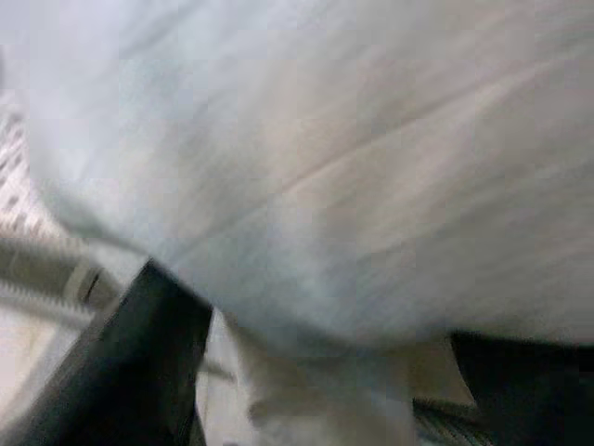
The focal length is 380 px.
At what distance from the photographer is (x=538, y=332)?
2.27 inches

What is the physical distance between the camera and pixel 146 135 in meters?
0.058

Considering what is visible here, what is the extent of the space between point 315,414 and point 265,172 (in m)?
0.079

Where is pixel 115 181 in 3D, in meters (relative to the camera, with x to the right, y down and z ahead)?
(-0.029, -0.006, 0.061)

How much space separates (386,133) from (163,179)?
1.33 inches

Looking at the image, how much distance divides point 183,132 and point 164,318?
29mm

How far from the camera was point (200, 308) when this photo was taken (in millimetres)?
69

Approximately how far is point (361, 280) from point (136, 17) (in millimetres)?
51

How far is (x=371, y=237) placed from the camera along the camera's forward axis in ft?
0.178

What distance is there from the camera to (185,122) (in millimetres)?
56

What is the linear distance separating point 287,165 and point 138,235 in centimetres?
2.7

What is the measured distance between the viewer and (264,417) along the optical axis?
0.333ft

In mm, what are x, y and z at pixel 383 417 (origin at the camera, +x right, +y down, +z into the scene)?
(25, 57, 109)

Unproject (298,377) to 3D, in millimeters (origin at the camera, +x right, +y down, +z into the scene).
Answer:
(0, 42, 100)

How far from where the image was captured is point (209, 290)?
6.3cm

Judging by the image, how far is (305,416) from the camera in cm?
10.5

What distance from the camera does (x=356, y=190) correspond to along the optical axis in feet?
0.177
